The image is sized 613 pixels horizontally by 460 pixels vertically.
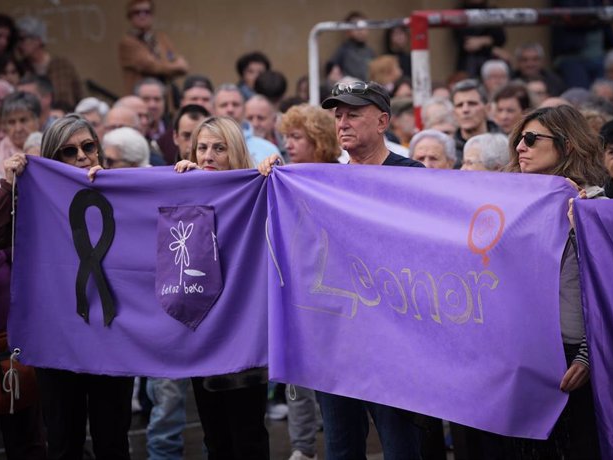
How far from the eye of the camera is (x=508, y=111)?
18.7 m

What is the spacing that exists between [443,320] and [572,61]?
19.6 metres

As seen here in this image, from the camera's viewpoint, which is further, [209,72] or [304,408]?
[209,72]

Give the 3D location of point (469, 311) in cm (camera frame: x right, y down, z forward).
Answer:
(67, 34, 1039)

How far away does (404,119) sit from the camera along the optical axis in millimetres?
19969

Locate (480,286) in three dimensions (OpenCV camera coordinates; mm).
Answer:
(713, 232, 10328)

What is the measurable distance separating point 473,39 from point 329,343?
17.4 m

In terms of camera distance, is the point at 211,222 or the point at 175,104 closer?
the point at 211,222

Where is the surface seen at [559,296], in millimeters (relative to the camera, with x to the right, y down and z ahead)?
(1039, 273, 10344)

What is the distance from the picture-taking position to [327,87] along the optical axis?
867 inches

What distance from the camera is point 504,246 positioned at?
10.2m

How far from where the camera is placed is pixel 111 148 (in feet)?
53.3

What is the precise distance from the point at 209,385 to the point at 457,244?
6.67ft

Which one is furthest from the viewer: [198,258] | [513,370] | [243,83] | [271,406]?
[243,83]

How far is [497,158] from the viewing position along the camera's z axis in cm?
1429

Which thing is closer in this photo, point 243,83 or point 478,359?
point 478,359

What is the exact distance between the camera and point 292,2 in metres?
28.2

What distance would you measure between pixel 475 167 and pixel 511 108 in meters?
4.53

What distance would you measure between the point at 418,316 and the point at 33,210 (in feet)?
9.80

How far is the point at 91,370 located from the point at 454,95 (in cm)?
596

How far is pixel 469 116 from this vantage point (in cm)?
1733

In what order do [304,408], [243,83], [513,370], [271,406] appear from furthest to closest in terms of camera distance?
[243,83] > [271,406] > [304,408] > [513,370]

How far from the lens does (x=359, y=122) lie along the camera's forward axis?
456 inches
